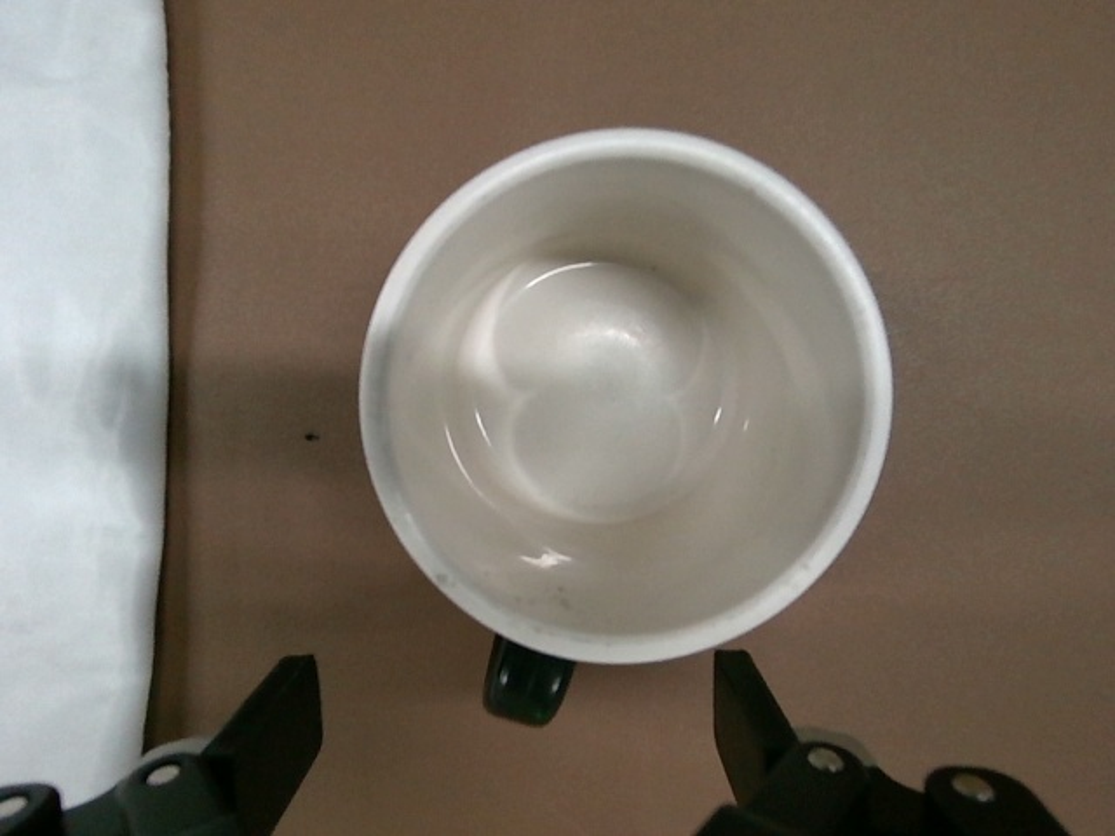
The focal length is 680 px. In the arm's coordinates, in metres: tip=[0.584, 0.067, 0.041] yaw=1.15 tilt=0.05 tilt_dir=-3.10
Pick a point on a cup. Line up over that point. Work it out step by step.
Cup: at (624, 373)
Going straight down, the gripper lands at: (517, 666)
Error right in the picture ~ 0.030 m
Error up in the picture ~ 0.070 m
Picture right, in the arm's axes = (cos(yaw), sin(yaw)) = (cos(1.15), sin(1.15)) = (0.408, 0.913)
Picture up, in the arm's axes = (-sin(yaw), cos(yaw)) = (-0.913, 0.408)
Move = error right * picture right + error up * picture up = 0.030 * (0.408, 0.913) + 0.070 * (-0.913, 0.408) = (-0.052, 0.056) m
Goal = tip + move = (0.584, 0.067) + (-0.052, 0.056) = (0.532, 0.123) m
Distance to move = sqrt((-0.052)**2 + 0.056**2) = 0.076 m
Already lined up (within 0.02 m)? 0.076 >= 0.02, so no
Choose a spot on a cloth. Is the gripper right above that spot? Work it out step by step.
Cloth: at (82, 61)
Going straight down, the gripper lands at: (517, 666)
Error right in the picture ~ -0.122 m
Error up in the picture ~ 0.161 m
Picture right, in the arm's axes = (cos(yaw), sin(yaw)) = (cos(1.15), sin(1.15)) = (0.408, 0.913)
Picture up, in the arm's axes = (-sin(yaw), cos(yaw)) = (-0.913, 0.408)
Move = error right * picture right + error up * picture up = -0.122 * (0.408, 0.913) + 0.161 * (-0.913, 0.408) = (-0.197, -0.046) m
Goal = tip + move = (0.584, 0.067) + (-0.197, -0.046) = (0.387, 0.021) m
Distance to move = sqrt((-0.197)**2 + (-0.046)**2) = 0.202 m
Lined up (within 0.02 m)? 0.202 >= 0.02, so no
